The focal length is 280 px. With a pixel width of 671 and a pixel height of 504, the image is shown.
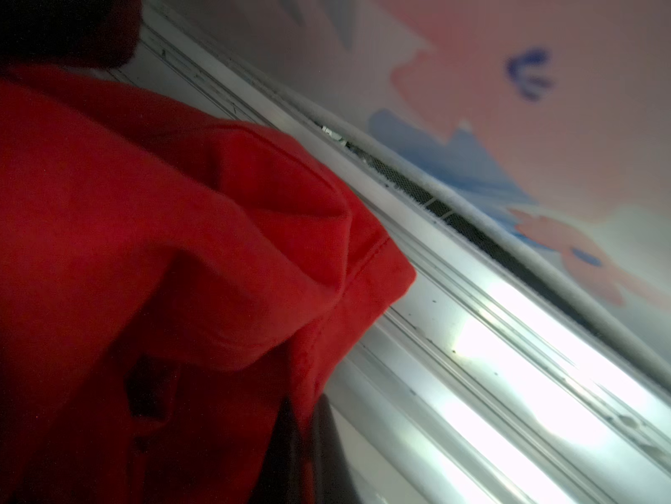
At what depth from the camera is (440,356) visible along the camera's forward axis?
123mm

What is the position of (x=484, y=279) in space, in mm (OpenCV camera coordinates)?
(59, 11, 121)

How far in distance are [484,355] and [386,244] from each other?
0.059 meters

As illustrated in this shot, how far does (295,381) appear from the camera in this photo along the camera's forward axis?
0.286 feet

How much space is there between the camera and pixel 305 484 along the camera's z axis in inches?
2.83

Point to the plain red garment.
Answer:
(140, 219)

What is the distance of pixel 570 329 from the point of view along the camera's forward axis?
11.6 centimetres

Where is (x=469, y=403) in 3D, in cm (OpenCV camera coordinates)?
(5.0, 5.4, 11.4)

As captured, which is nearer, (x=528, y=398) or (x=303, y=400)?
(x=303, y=400)

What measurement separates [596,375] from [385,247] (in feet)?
0.289

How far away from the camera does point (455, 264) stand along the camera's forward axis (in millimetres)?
123

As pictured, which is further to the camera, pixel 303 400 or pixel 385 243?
pixel 385 243

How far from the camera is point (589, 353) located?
115mm

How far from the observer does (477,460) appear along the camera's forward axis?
0.110m

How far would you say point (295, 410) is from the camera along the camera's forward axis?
8.4 cm

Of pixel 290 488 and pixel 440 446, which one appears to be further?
pixel 440 446

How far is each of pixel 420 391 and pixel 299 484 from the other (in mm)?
63

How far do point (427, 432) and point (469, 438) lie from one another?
1.5 cm
